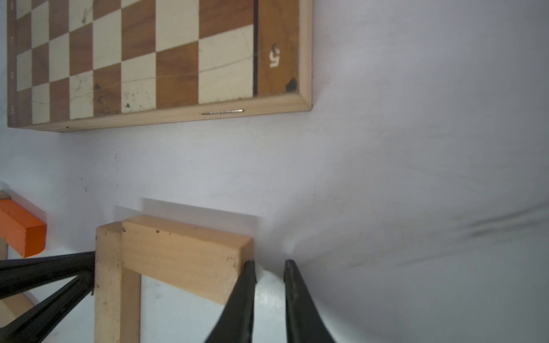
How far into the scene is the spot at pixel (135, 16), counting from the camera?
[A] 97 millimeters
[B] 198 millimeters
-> [A] 97 millimeters
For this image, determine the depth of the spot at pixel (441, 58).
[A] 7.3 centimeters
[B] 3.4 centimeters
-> [A] 7.3 centimeters
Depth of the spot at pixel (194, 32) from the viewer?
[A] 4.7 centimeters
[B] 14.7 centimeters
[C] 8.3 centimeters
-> [C] 8.3 centimeters
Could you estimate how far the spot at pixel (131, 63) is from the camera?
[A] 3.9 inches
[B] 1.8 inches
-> [A] 3.9 inches
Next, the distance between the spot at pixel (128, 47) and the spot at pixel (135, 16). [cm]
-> 1.5 centimeters
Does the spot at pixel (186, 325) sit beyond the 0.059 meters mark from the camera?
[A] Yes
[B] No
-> [A] Yes
